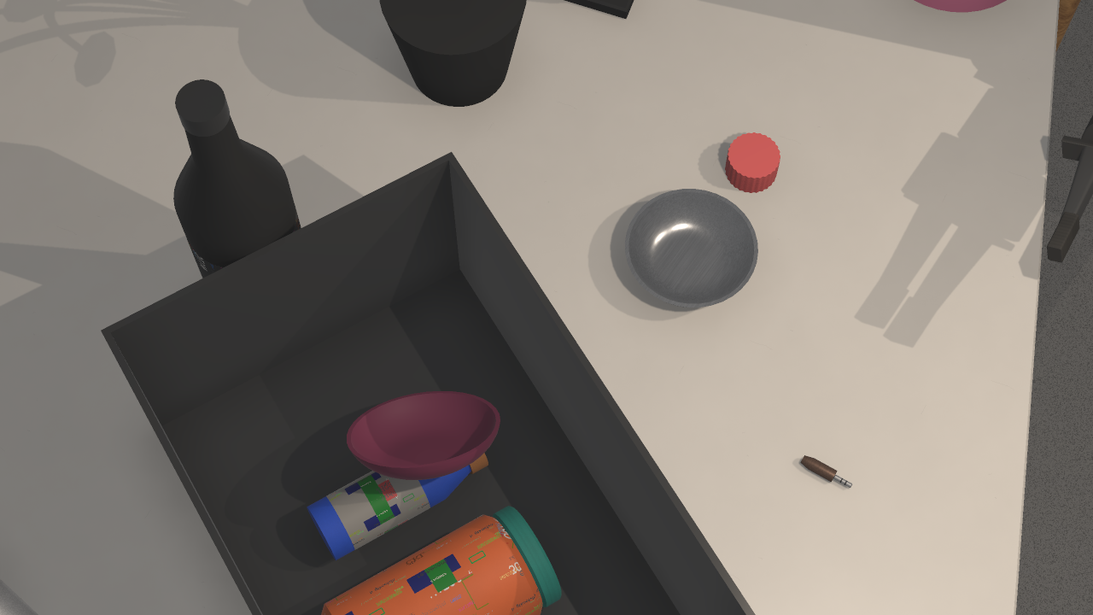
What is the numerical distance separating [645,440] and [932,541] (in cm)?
21.7

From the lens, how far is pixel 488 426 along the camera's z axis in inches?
48.35

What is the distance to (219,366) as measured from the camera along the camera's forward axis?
1.26 m

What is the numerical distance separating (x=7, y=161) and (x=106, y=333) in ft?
1.03

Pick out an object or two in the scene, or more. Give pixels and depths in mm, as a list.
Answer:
- bowl (691,248): 1348 mm
- cap (752,162): 1357 mm

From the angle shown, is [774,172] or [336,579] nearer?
[336,579]

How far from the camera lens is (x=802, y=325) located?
1.32m

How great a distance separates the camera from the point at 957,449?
128.3 centimetres

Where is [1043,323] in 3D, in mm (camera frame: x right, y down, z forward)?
(626, 20, 2216)

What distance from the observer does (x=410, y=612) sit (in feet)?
3.77

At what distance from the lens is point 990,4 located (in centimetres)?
143.6

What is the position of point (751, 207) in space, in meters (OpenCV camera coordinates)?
(0.159, -0.077, 1.368)

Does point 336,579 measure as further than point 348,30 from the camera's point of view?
No

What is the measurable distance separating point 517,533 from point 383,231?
22.9 centimetres

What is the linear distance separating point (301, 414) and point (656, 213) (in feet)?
1.01

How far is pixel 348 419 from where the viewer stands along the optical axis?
129.0cm

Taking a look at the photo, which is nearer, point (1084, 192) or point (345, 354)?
point (1084, 192)

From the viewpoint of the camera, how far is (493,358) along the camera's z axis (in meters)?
1.31
